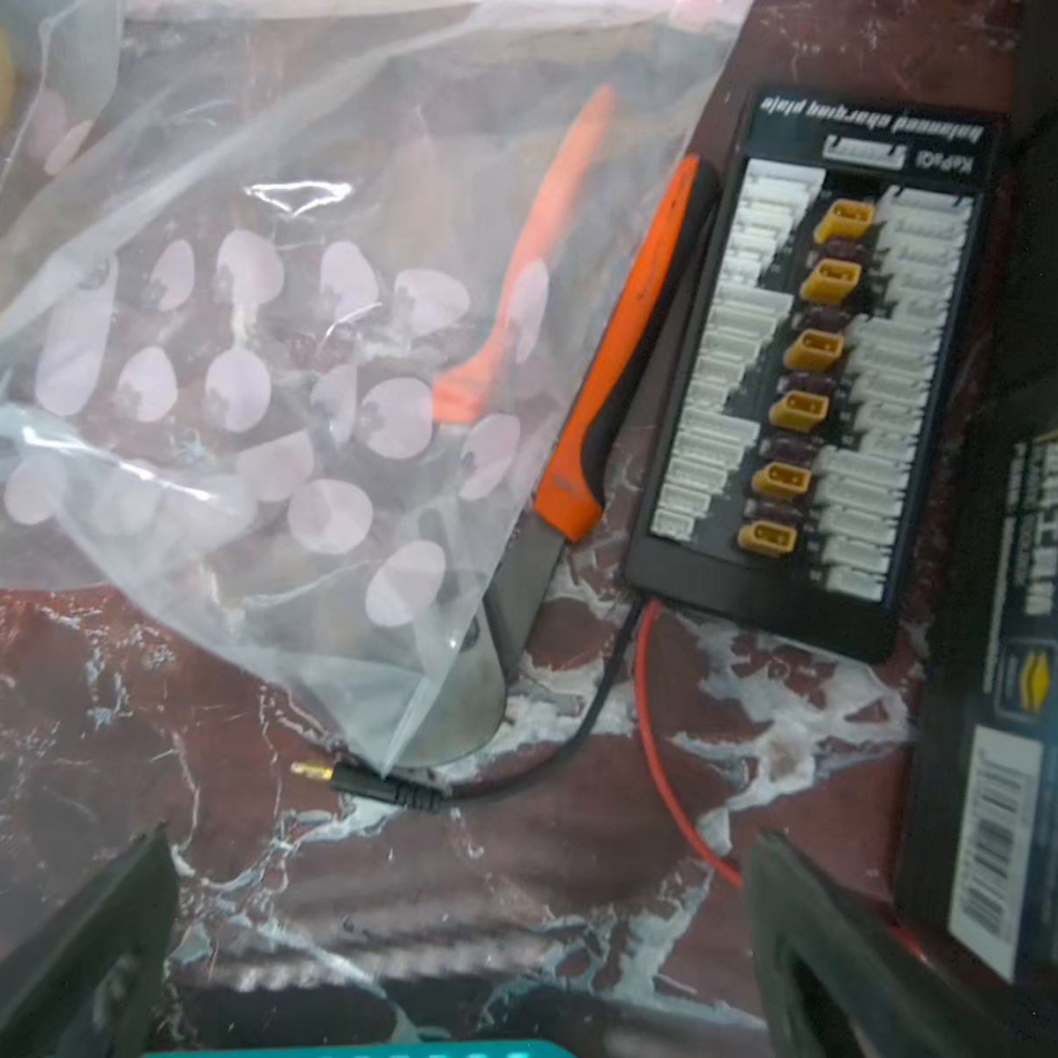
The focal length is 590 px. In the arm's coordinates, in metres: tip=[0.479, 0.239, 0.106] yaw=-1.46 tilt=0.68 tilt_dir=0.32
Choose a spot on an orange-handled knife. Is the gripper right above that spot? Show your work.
Orange-handled knife: pixel (614, 367)
Spot straight below the gripper: (506, 763)
Error right in the picture ≈ 0.034 m
Error up in the picture ≈ 0.105 m
Picture right, in the arm's axes = (cos(yaw), sin(yaw)) = (cos(-1.46), sin(-1.46)) = (0.111, -0.994)
Picture up, in the arm's axes = (-sin(yaw), cos(yaw)) = (0.994, 0.111)
Move = error right × picture right + error up × picture up = 0.034 × (0.111, -0.994) + 0.105 × (0.994, 0.111) = (0.108, -0.022) m
Goal = tip + move = (0.479, 0.239) + (0.108, -0.022) = (0.587, 0.217) m
Distance to move = √(0.108² + (-0.022)²) = 0.110 m
Lined up (within 0.02 m)? 0.110 ≥ 0.02, so no
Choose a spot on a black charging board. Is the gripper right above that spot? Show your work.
Black charging board: pixel (815, 367)
Spot straight below the gripper: (506, 763)
Error right in the picture ≈ 0.087 m
Error up in the picture ≈ 0.102 m
Picture right, in the arm's axes = (cos(yaw), sin(yaw)) = (cos(-1.46), sin(-1.46)) = (0.111, -0.994)
Picture up, in the arm's axes = (-sin(yaw), cos(yaw)) = (0.994, 0.111)
Move = error right × picture right + error up × picture up = 0.087 × (0.111, -0.994) + 0.102 × (0.994, 0.111) = (0.111, -0.075) m
Goal = tip + move = (0.479, 0.239) + (0.111, -0.075) = (0.590, 0.164) m
Distance to move = √(0.111² + (-0.075)²) = 0.134 m
Lined up (within 0.02 m)? 0.134 ≥ 0.02, so no
